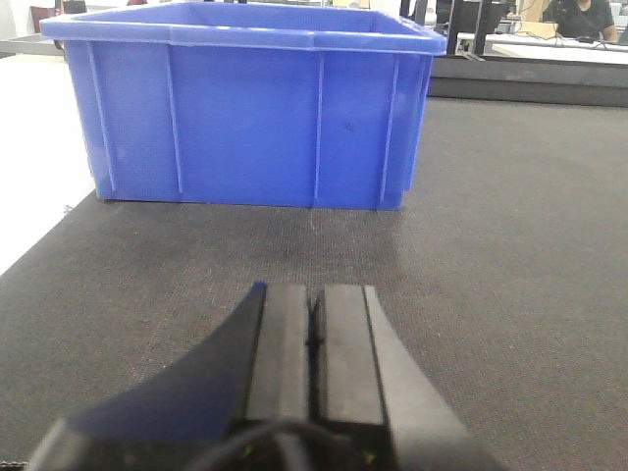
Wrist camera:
[request] nearer the camera? the surface at (51, 36) or the surface at (313, 354)
Reply in plain English.
[reply] It looks like the surface at (313, 354) is nearer.
[request] Let me check the distance from the surface at (607, 204) to the surface at (313, 354). Reply in plain English.
[reply] 567 millimeters
[request] Can you estimate how far the surface at (423, 443) is from the surface at (51, 36)? Reply in plain English.
[reply] Approximately 448 millimeters.
[request] Tell me the distance between the camera and the surface at (423, 443). Reply in plain English.
[reply] Looks like 65 millimeters.
